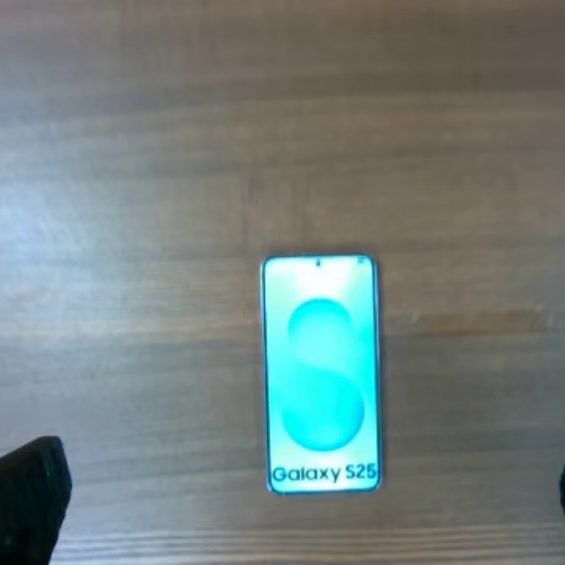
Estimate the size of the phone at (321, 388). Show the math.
Actual span ≈ 14.9 cm
Endpoints: (318, 257), (324, 492)
Span in the image = sqrt((324 - 318)^2 + (492 - 257)^2) = 235 px
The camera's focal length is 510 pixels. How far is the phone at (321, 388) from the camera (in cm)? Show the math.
Distance = focal length * actual span / span in the image = 510 * 14.9 / 235 = 32.3 cm
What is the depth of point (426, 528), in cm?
32.5
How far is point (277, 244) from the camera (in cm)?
32.2
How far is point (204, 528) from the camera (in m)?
0.319
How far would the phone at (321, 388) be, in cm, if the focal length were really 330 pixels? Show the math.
Distance = focal length * actual span / span in the image = 330 * 14.9 / 235 = 20.9 cm
